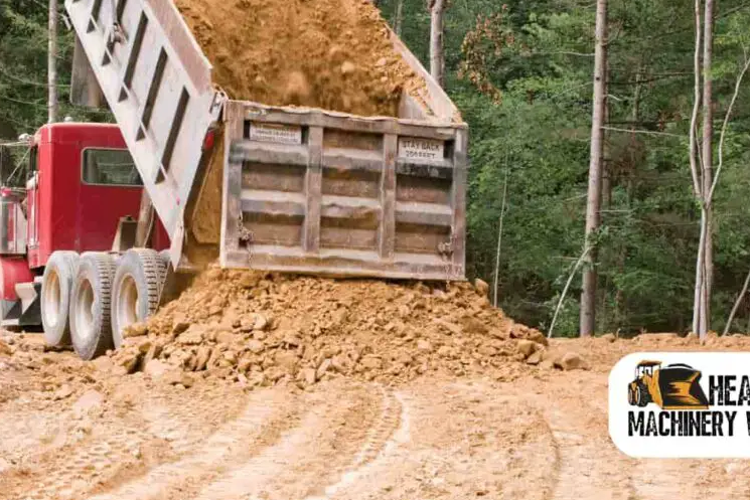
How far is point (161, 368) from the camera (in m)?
9.043
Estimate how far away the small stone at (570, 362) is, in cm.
1027.7
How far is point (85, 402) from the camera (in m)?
8.211
